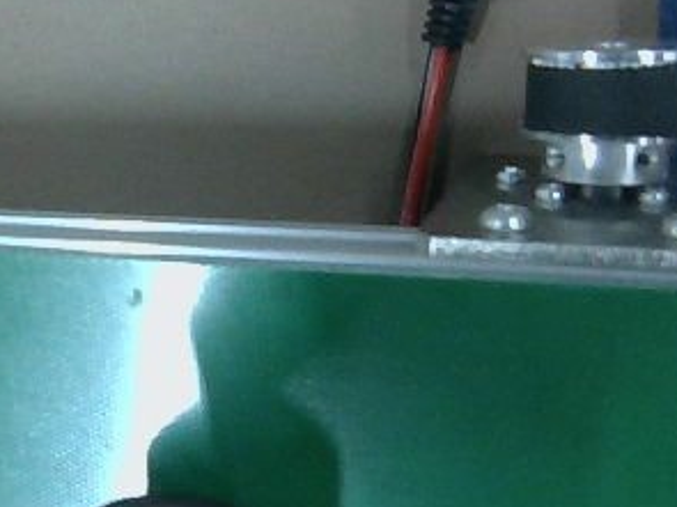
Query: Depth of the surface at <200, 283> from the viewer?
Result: 16.4 centimetres
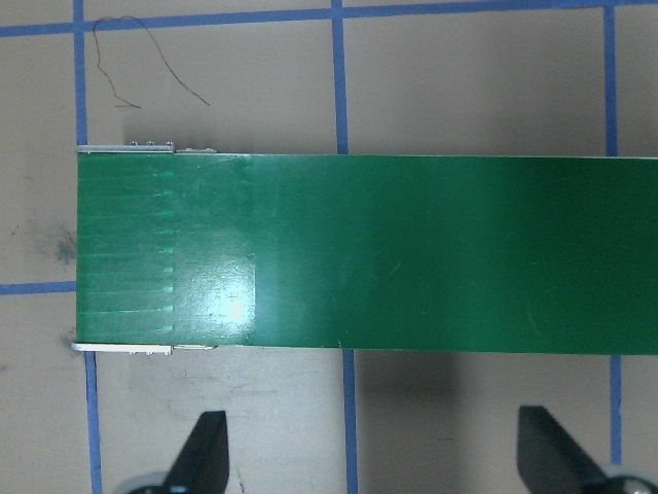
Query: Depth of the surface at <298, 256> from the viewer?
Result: 37.3 centimetres
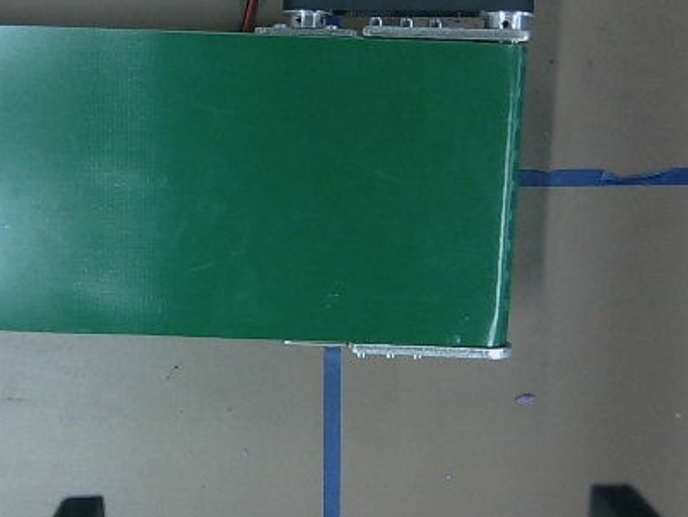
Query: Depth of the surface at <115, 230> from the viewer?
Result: 39.0 centimetres
